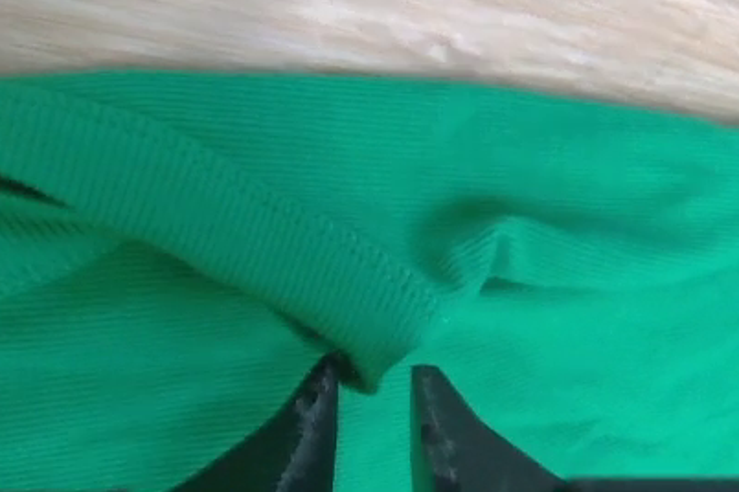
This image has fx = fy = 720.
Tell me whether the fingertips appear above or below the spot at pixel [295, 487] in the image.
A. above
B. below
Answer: A. above
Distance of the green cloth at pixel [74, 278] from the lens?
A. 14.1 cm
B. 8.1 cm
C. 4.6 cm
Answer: A. 14.1 cm
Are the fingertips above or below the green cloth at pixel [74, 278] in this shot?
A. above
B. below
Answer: B. below
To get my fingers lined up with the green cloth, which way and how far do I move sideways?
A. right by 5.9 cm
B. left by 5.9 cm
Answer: B. left by 5.9 cm
